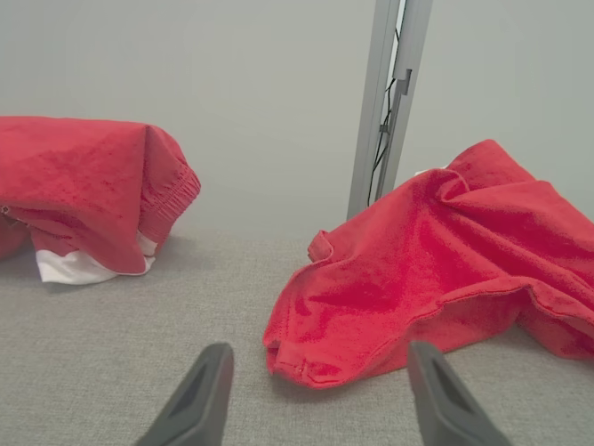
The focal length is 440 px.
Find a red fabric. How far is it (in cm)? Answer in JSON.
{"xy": [68, 182], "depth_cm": 27.0}
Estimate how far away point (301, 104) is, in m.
0.633
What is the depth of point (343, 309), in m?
0.291
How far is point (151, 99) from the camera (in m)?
0.621
